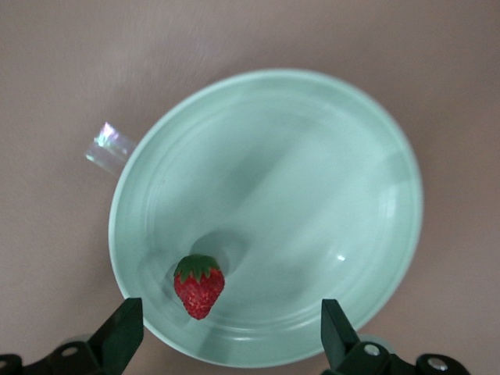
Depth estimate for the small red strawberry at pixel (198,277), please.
7.1 in

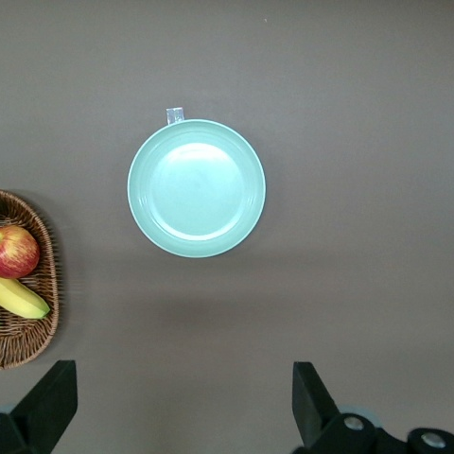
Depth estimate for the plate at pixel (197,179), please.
21.3 in

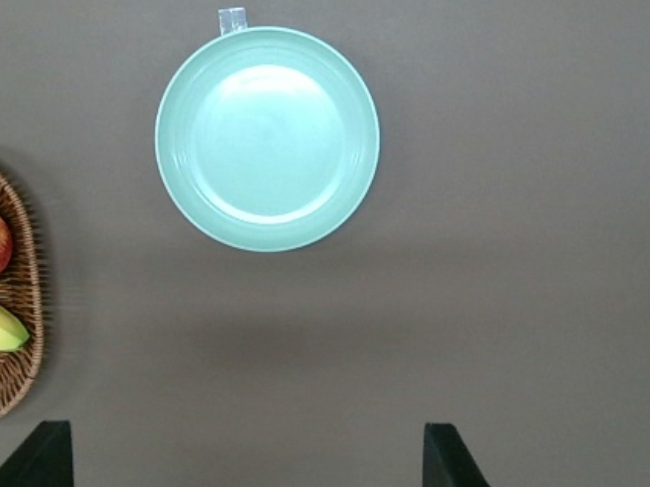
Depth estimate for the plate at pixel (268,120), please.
21.3 in

